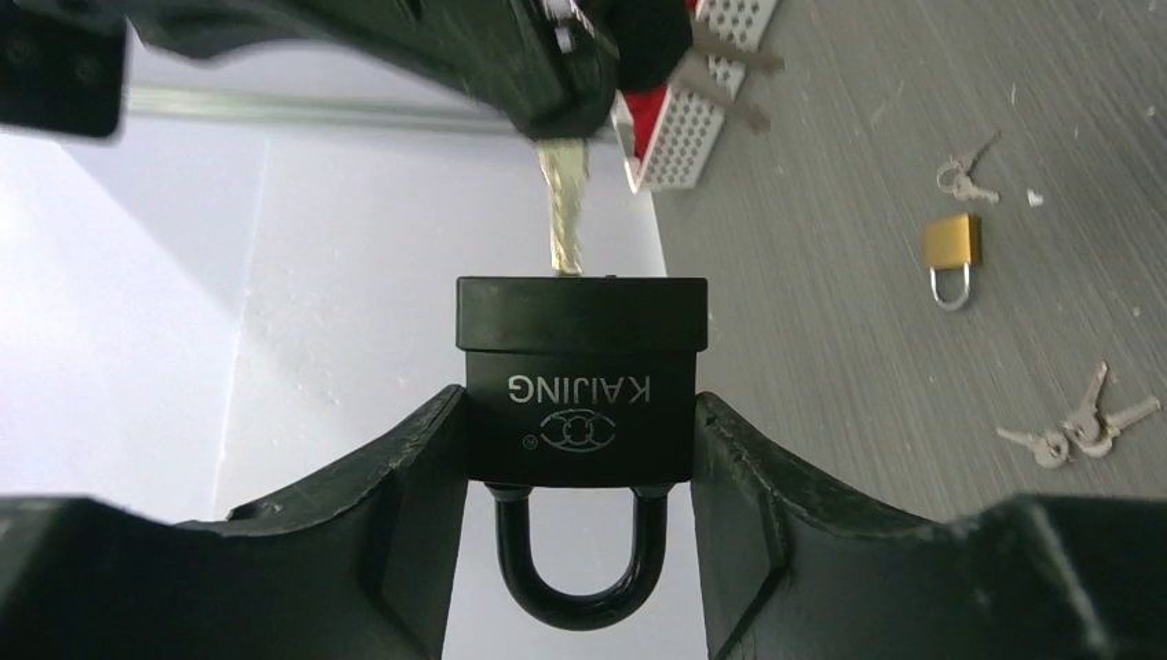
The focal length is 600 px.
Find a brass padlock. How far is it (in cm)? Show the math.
Position in the image: (950, 234)
Endpoints: (951, 217), (951, 310)
Apparent size = 310 - 217 = 93 px
Actual size ≈ 6.0 cm
Distance = focal length * actual size / apparent size = 600 * 6.0 / 93 = 38.7 cm
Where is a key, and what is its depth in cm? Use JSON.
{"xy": [1083, 429], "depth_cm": 30.6}
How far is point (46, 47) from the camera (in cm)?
16.2
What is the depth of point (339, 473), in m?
0.092
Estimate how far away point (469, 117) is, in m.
0.917
